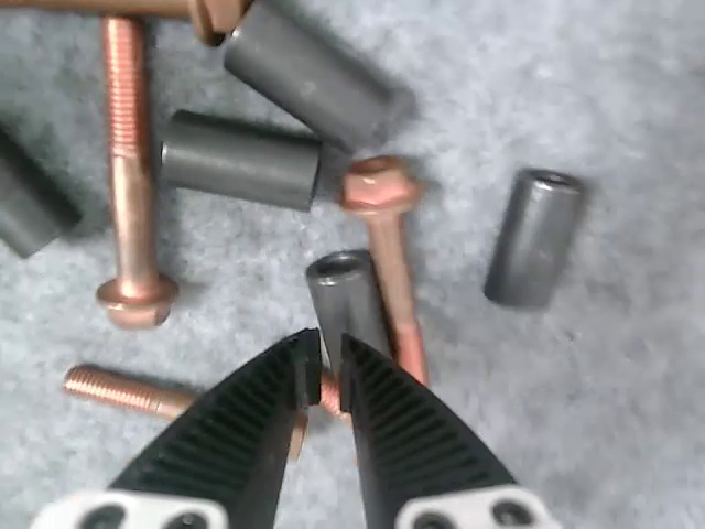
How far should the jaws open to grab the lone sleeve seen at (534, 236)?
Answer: The lone sleeve seen at (534, 236): about 1.8 cm.
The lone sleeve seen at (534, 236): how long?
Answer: About 3.7 cm.
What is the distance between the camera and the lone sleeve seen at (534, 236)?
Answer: I'd estimate 12.6 cm.
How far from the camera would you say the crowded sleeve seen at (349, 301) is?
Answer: Estimated at 13.0 cm.
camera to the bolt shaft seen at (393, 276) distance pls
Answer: 13.3 cm, roughly.
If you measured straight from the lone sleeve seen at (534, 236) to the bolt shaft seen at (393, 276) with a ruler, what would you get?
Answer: About 3.7 cm, straight-line.
